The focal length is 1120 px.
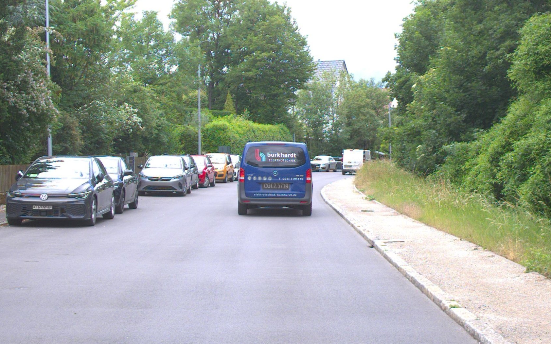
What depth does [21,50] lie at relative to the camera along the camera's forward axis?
26.9 m

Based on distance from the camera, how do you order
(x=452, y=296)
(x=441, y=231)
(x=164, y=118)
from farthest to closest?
(x=164, y=118) > (x=441, y=231) > (x=452, y=296)

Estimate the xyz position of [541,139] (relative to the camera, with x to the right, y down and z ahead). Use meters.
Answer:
(6.18, -0.74, 26.02)

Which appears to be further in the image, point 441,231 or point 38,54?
point 38,54

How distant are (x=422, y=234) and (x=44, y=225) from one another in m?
7.99

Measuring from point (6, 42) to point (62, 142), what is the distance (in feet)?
42.4

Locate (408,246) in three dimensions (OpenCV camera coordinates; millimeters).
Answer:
(2215, 1231, 18681)

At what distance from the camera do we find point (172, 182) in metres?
39.3

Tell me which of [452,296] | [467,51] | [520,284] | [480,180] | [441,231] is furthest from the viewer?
[467,51]

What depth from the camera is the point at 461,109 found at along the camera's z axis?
38.9 meters

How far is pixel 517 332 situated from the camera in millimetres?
9546

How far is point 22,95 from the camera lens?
28437 millimetres

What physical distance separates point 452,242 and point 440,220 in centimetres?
379

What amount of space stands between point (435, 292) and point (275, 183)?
48.3 feet

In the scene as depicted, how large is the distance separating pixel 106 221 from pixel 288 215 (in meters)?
5.71

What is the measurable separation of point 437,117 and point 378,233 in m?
20.8

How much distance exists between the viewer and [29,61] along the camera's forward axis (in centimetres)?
2719

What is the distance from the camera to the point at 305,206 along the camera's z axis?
26.9 metres

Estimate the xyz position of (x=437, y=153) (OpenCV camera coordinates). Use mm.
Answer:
(6073, -689, 41958)

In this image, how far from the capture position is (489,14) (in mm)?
38882

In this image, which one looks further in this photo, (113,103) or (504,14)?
(113,103)

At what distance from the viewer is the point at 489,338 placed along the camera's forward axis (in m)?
9.16

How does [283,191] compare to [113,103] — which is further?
[113,103]
